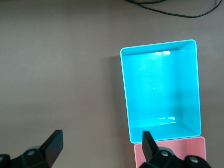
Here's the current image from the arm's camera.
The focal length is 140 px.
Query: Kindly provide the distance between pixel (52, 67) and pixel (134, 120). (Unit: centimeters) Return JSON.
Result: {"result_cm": 38.7}
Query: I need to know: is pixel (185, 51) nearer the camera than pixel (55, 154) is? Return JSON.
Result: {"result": false}
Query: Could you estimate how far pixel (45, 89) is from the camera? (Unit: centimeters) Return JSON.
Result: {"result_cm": 54.4}
